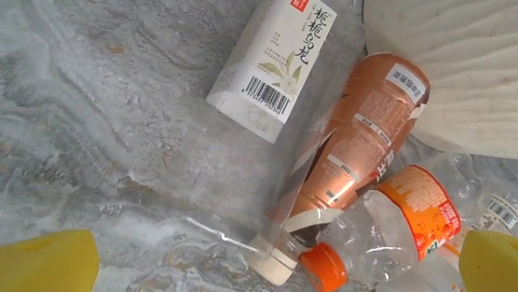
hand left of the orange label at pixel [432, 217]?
yes
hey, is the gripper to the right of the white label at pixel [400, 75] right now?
no
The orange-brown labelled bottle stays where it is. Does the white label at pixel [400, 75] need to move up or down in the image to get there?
down
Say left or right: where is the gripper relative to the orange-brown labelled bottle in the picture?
left
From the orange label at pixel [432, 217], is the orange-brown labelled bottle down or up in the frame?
up
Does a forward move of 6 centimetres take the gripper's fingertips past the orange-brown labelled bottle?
no
